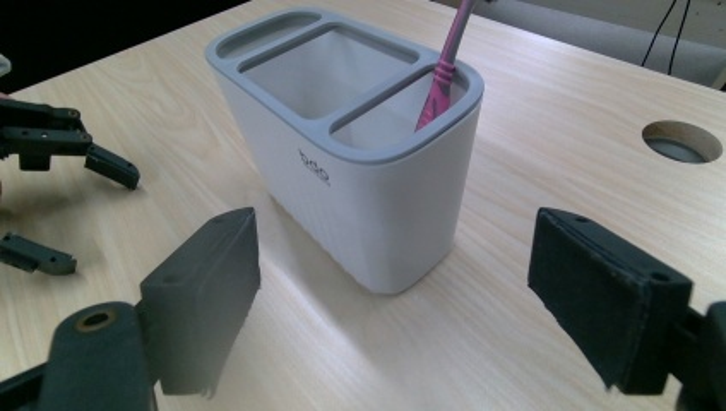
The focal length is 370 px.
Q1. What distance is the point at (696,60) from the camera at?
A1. 1.189m

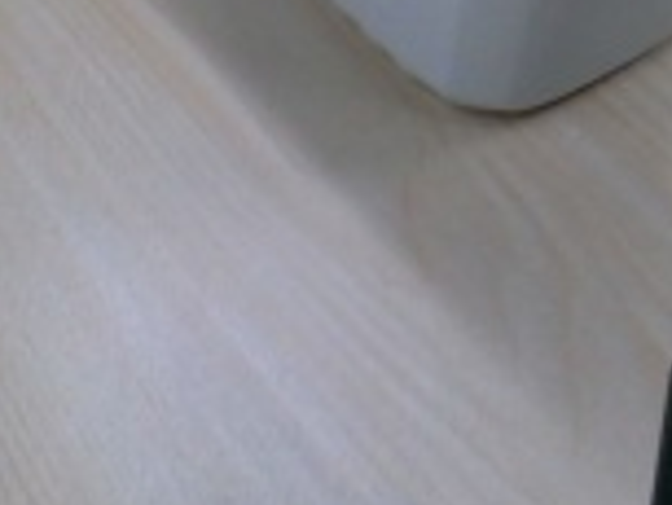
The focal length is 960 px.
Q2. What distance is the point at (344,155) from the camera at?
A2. 0.192m

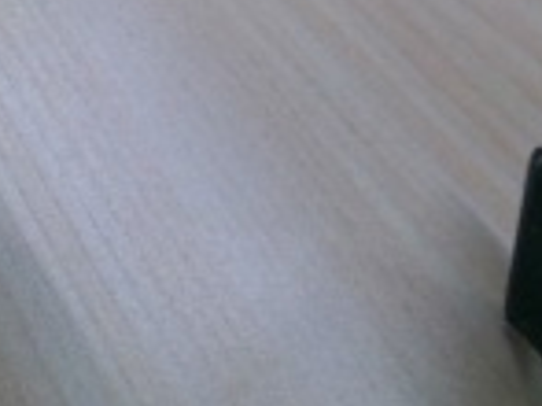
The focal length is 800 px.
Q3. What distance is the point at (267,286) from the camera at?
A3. 0.108m

